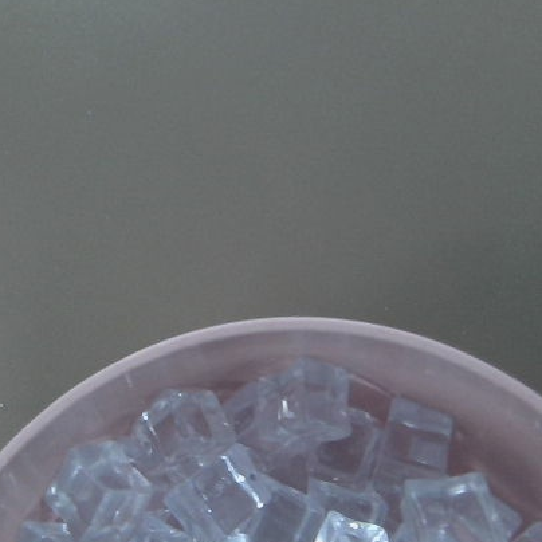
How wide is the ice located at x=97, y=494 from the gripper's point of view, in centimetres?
2.5 cm
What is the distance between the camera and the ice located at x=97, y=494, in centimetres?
18.9 cm
